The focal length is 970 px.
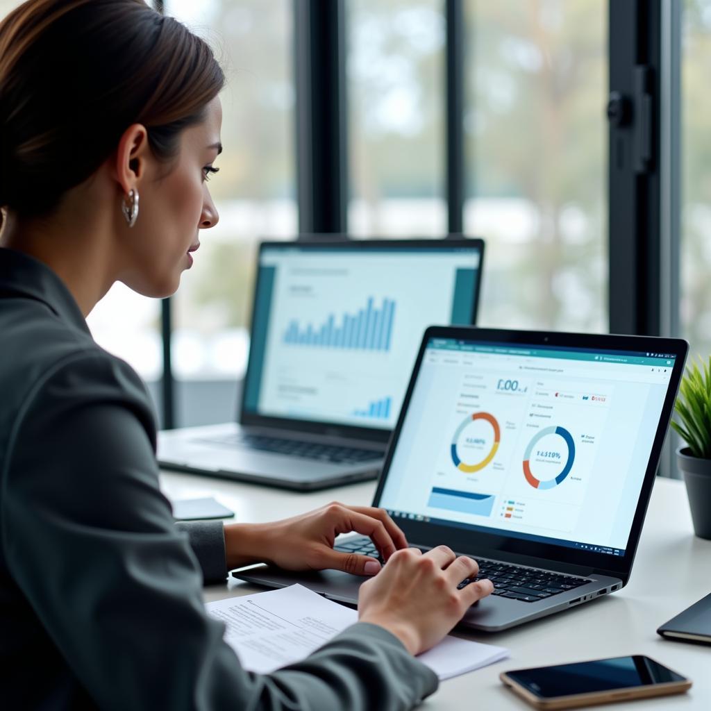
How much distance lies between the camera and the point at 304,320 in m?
1.84

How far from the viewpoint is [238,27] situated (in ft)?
11.7

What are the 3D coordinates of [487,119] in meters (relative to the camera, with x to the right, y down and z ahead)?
(0.36, -0.65, 2.67)

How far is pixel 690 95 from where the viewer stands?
2021 millimetres

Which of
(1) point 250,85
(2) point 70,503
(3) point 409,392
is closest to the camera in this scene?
(2) point 70,503

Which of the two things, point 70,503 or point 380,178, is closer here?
point 70,503

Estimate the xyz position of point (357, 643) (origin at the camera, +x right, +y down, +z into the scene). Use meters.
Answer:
(0.00, 0.22, 0.75)

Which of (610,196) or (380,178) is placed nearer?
(610,196)

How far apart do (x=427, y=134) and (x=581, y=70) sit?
499mm

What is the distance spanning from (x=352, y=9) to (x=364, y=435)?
1595 millimetres

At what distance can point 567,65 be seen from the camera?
102 inches

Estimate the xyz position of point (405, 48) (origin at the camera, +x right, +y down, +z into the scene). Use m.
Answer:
(0.15, -0.92, 2.89)

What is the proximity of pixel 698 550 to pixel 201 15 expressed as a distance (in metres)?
1.67

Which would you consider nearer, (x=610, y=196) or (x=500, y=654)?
(x=500, y=654)

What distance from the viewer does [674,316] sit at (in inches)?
80.9

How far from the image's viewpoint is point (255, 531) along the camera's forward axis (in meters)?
1.09

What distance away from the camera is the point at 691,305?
6.77ft

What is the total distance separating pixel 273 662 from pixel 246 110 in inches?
122

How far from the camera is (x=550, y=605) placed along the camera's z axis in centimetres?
92

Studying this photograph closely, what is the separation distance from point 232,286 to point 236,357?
0.90 ft

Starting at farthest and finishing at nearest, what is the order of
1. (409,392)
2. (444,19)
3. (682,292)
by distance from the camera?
(444,19) > (682,292) > (409,392)

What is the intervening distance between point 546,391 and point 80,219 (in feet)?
1.84

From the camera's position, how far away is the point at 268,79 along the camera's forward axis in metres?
3.54
